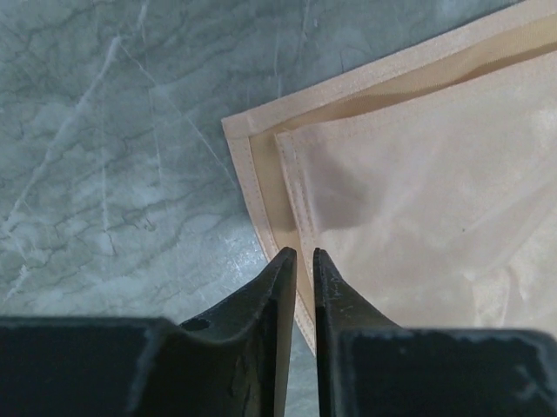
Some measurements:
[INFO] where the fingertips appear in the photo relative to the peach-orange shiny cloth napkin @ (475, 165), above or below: below
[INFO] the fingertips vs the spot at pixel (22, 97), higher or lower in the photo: lower
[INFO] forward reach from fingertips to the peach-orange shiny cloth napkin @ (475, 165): 4.1 cm
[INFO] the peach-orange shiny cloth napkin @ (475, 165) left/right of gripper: right
